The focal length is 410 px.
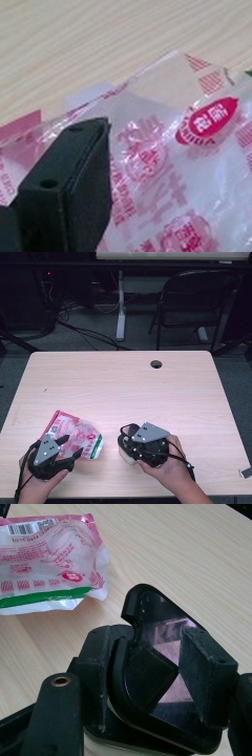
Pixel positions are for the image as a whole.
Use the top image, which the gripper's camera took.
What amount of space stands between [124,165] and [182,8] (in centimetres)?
19.4

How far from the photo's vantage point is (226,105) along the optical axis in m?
0.167

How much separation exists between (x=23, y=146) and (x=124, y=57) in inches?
5.33

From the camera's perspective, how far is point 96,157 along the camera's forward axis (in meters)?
0.093

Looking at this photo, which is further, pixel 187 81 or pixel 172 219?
pixel 187 81

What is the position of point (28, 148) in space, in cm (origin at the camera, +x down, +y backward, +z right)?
(1.0, -17.7, -4.0)

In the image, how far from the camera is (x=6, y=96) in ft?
0.932

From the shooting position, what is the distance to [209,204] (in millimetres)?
144

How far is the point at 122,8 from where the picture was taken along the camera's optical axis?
339 millimetres

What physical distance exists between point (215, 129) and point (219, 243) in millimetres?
48

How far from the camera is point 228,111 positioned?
16.4 cm

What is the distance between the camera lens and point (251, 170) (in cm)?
14.2

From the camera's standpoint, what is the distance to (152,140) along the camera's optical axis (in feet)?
0.572

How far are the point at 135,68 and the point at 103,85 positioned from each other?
2.6 centimetres

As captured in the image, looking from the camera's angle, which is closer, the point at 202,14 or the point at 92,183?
the point at 92,183

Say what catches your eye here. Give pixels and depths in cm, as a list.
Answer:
- pouch (183, 206): 15.0 cm

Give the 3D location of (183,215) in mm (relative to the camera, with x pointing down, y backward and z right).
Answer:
(33, -148, 22)

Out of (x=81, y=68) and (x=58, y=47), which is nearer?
(x=81, y=68)
